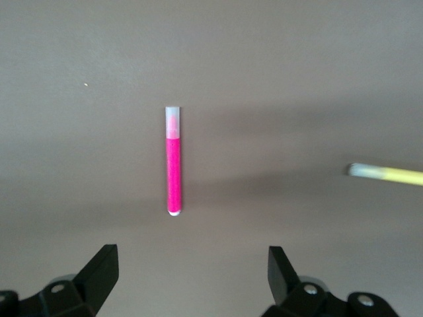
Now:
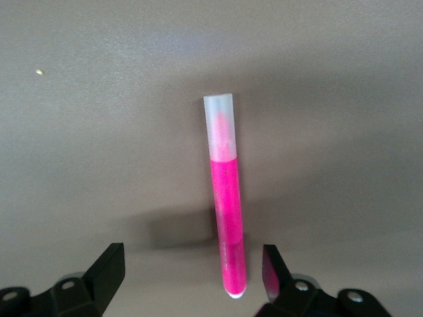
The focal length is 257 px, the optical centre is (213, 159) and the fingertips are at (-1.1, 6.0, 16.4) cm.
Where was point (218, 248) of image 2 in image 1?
[167, 186]
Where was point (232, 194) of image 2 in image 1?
[175, 156]
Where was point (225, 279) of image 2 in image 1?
[168, 203]
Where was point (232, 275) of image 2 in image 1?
[172, 199]
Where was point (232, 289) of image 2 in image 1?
[172, 209]
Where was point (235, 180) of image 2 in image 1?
[177, 150]
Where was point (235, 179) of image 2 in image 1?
[177, 149]
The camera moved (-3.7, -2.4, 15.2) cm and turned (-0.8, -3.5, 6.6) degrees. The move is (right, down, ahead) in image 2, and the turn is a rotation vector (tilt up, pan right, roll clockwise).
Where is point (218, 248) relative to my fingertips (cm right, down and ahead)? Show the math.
Match in image 1: (167, 186)
Lens distortion: small
With the camera's turn undone = (167, 186) rotated by (0.8, 3.5, -6.6) degrees = (186, 186)
Shift in y = 186 − 248 = -62 px
Pixels from centre = 186 − 159 = 27 px
Depth = (focal length × move down − pixels from centre × move ahead) ÷ shift = (257 × (-2.4) − 27 × 15.2) ÷ (-62) = (-616.8 − 410.4) ÷ (-62) = -1027.2 ÷ (-62) = 16.6 cm
Right of the camera = (x − centre x) × depth ÷ focal length = (218 − 213) × 16.6 ÷ 257 = 0.3 cm
Down from the camera = (y − centre y) × depth ÷ focal length = (248 − 159) × 16.6 ÷ 257 = 5.7 cm
From the fingertips = (right, down, depth) − fingertips = (0.3, 5.7, 16.6) − (-1.1, 6.0, 16.4) = (1.4, -0.3, 0.2) cm
Would closing now pinch that exact spot? yes
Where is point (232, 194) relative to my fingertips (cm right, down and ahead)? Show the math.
Match in image 1: (175, 156)
Lens distortion: small
With the camera's turn undone = (175, 156) rotated by (0.8, 3.5, -6.6) degrees = (191, 156)
Shift in x = 191 − 232 = -41 px
Pixels from centre = 191 − 213 = -22 px
Depth = (focal length × move right − pixels from centre × move ahead) ÷ shift = (257 × (-3.7) − (-22) × 15.2) ÷ (-41) = (-950.9 − (-334.4)) ÷ (-41) = -616.5 ÷ (-41) = 15.0 cm
Right of the camera = (x − centre x) × depth ÷ focal length = (232 − 213) × 15.0 ÷ 257 = 1.1 cm
Down from the camera = (y − centre y) × depth ÷ focal length = (194 − 159) × 15.0 ÷ 257 = 2.0 cm
From the fingertips = (right, down, depth) − fingertips = (1.1, 2.0, 15.0) − (-1.1, 6.0, 16.4) = (2.2, -4.0, -1.4) cm
Would closing now pinch that exact spot? no
